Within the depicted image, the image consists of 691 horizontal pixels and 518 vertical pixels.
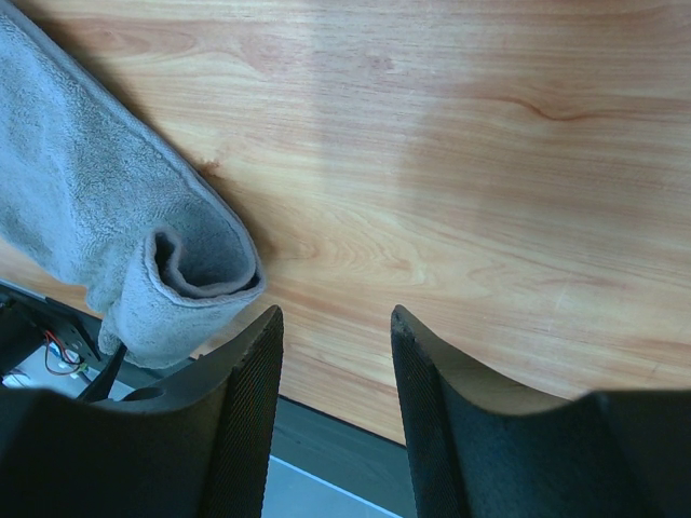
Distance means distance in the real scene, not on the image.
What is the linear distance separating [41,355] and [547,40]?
655 millimetres

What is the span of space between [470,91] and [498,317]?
0.337ft

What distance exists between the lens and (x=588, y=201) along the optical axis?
141 mm

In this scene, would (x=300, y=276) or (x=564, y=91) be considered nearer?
(x=564, y=91)

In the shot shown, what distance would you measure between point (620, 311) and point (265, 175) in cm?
16.2

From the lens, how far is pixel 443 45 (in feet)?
0.433

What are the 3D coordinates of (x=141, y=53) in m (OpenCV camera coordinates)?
(-0.090, -0.093, 0.188)

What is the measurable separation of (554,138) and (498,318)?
0.087 metres

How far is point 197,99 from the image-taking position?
0.190 meters

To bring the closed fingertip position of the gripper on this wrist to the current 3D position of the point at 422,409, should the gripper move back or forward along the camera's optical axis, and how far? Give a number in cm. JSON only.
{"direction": "back", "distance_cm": 5.7}

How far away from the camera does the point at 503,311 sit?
7.33 inches

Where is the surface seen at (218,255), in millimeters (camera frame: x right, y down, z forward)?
(-67, -1, 231)

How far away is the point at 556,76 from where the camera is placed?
123mm

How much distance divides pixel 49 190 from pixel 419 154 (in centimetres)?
24.2

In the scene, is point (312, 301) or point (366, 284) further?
point (312, 301)

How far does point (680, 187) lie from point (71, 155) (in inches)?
10.81

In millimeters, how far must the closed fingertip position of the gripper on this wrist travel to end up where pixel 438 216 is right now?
60

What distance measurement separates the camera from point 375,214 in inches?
7.30

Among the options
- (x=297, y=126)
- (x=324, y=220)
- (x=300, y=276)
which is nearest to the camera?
(x=297, y=126)

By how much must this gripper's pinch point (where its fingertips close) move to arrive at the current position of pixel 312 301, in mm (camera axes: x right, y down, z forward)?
(-15, 6, 97)

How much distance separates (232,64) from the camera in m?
0.170

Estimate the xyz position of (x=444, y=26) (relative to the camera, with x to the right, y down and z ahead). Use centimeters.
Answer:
(3.2, -7.2, 12.8)

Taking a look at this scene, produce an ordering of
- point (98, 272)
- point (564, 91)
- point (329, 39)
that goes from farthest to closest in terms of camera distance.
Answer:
point (98, 272) → point (329, 39) → point (564, 91)

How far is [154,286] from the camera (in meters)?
0.201

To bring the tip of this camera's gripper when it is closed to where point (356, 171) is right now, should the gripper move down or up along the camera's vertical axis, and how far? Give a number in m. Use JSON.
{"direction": "up", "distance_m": 0.056}

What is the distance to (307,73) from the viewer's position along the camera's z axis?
158 millimetres

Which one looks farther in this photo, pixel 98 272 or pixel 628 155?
pixel 98 272
